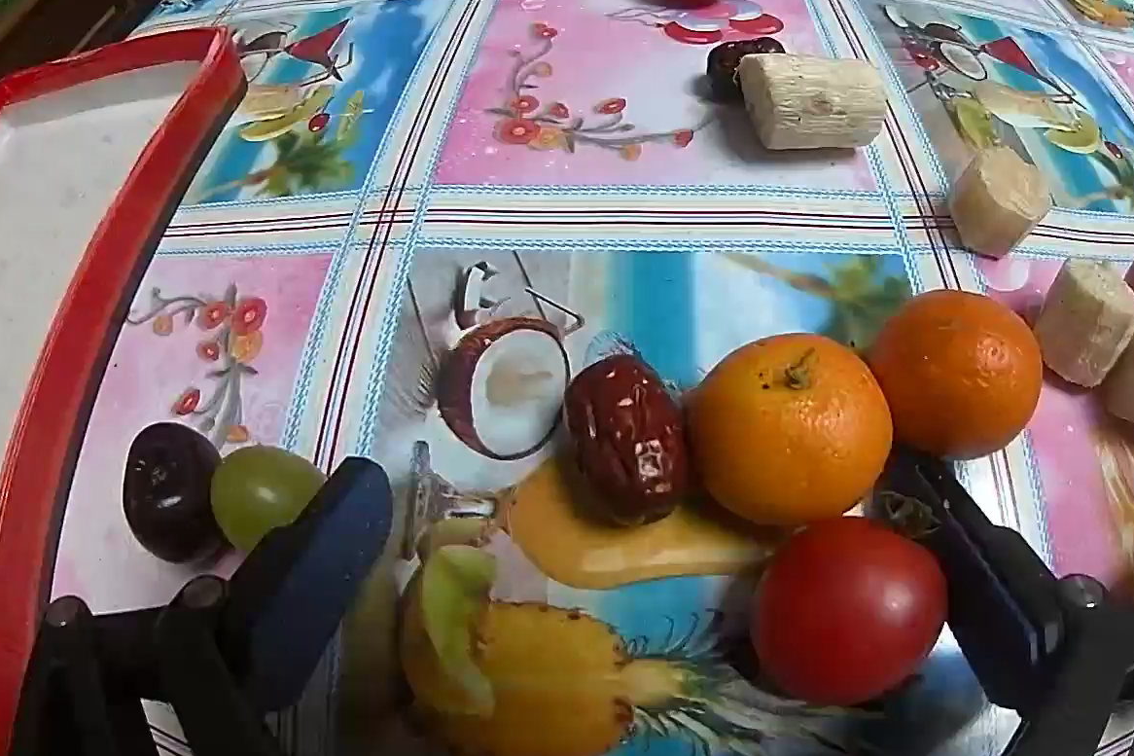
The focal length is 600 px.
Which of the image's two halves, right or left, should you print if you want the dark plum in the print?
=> left
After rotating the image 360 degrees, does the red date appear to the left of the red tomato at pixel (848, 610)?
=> yes
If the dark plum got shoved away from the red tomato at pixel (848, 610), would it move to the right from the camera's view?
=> no
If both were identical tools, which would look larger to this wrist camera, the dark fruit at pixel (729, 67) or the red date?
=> the red date
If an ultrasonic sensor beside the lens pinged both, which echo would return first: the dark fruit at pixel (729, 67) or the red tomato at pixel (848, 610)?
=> the red tomato
